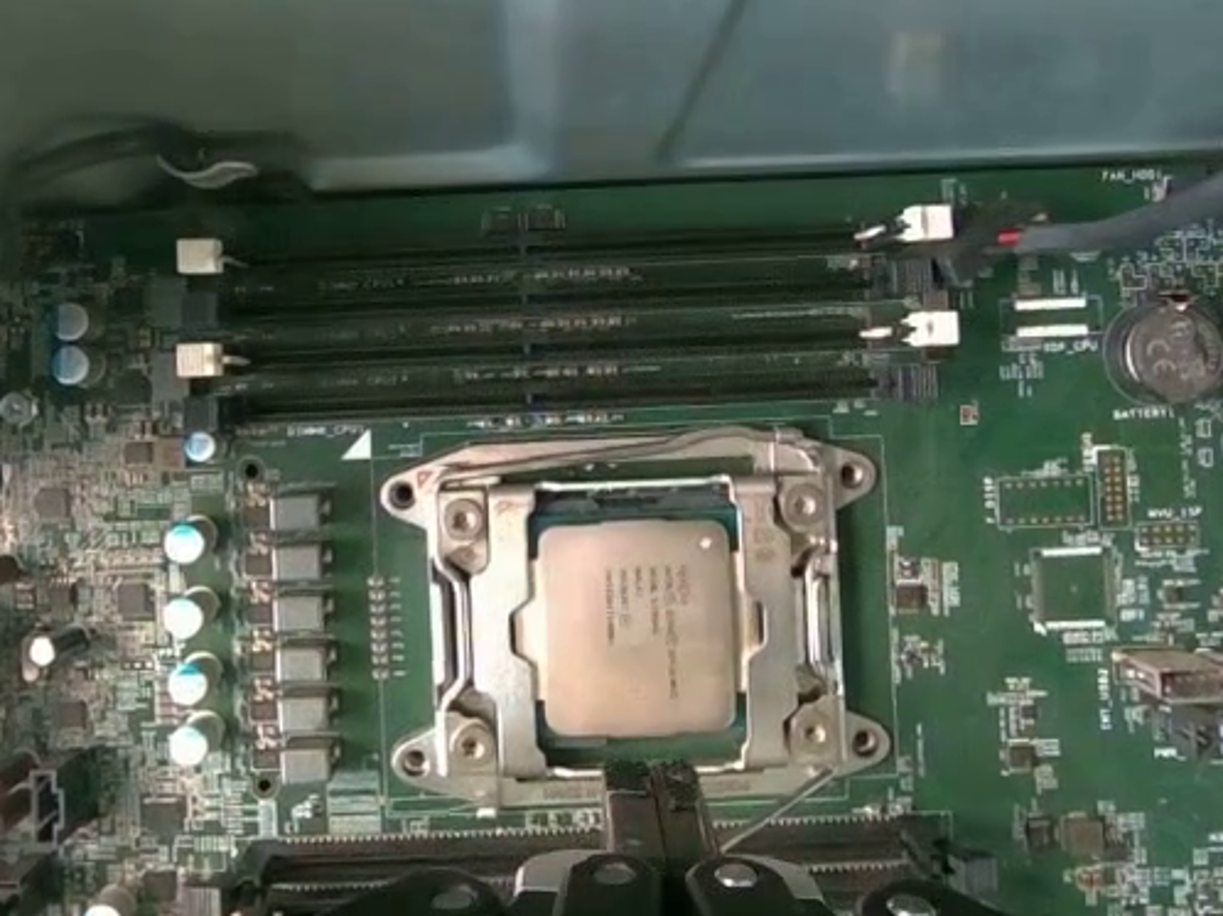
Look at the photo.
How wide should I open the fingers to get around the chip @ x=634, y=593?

1.5in

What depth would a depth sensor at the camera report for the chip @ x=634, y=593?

7.7in

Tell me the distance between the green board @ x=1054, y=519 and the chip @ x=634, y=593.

3.6in

